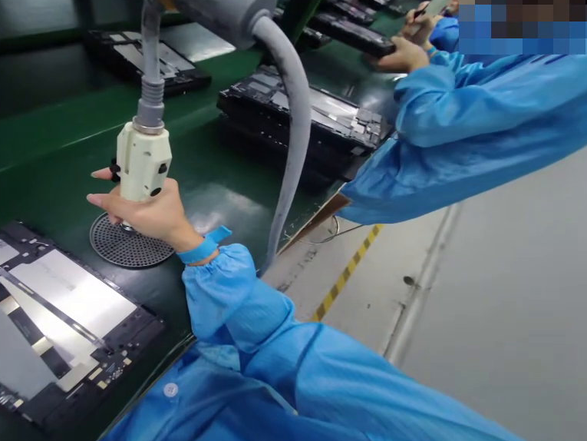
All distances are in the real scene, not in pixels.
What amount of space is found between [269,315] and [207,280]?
0.090 metres

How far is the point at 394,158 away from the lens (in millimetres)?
967

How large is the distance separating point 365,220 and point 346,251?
49.9 centimetres

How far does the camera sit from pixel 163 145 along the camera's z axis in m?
0.153

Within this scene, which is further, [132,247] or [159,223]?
[132,247]

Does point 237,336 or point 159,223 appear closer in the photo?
point 159,223

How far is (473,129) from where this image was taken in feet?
2.377

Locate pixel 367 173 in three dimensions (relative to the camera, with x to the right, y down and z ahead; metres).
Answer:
(0.227, -0.203, 0.958)

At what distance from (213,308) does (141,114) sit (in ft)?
0.824

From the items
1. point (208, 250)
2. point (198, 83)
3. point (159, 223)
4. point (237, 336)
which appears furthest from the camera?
point (198, 83)

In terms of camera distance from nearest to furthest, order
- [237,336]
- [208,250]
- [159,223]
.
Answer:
[159,223] < [208,250] < [237,336]

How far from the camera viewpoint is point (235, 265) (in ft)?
0.862

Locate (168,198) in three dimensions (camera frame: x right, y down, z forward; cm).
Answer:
(-11.9, -2.9, 21.8)

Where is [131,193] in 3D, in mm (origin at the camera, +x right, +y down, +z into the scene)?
(-140, -34, 187)

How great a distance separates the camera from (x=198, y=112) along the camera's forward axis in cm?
45.9

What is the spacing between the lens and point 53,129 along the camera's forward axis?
0.285 metres

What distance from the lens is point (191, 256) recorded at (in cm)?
24.9

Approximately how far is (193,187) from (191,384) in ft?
1.323

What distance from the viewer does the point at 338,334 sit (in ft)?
0.946

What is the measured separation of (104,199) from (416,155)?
0.922 m

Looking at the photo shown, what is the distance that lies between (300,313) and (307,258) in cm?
36.3

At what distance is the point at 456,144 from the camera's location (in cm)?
87.5

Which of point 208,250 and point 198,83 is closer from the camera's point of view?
point 208,250
